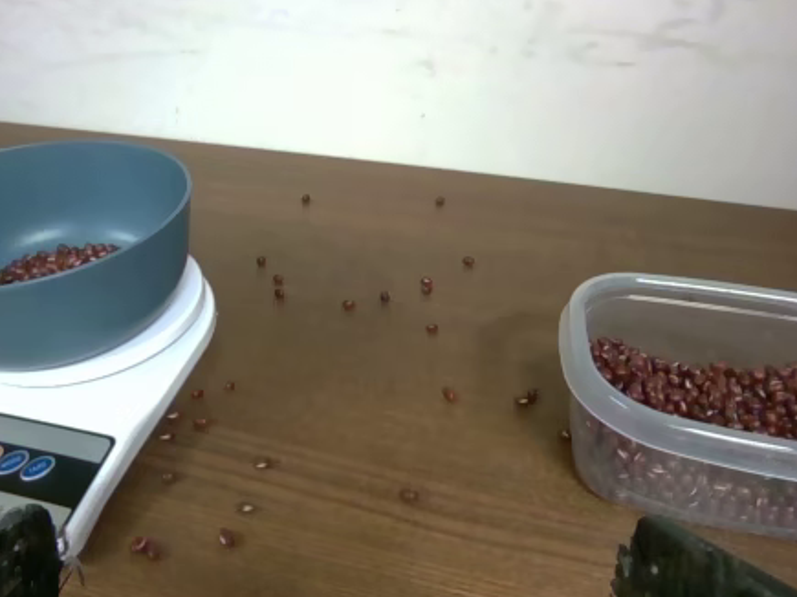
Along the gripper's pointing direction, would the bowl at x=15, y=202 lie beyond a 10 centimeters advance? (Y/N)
Y
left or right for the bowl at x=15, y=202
left
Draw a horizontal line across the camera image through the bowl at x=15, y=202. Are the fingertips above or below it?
below
